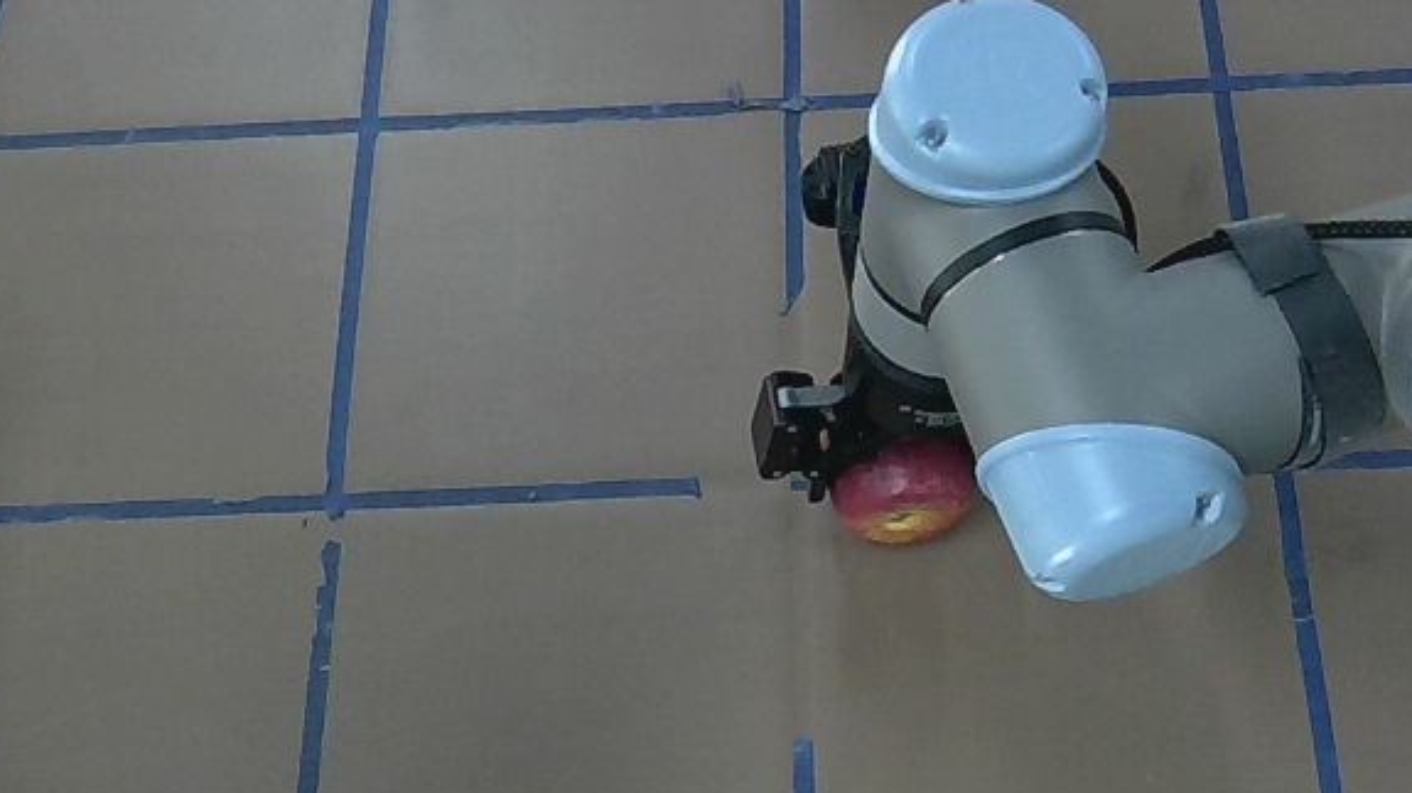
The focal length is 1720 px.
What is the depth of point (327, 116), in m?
0.996
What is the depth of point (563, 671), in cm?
84.7
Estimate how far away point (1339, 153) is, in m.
0.948
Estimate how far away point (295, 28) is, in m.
1.032
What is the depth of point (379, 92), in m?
1.000
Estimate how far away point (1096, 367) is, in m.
0.538
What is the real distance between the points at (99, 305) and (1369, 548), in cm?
69.1
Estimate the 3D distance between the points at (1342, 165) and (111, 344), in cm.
68.4
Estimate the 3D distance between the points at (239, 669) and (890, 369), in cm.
38.0
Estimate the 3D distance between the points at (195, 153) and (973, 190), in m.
0.596
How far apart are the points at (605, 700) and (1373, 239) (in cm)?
43.4
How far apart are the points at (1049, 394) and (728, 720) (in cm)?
34.3
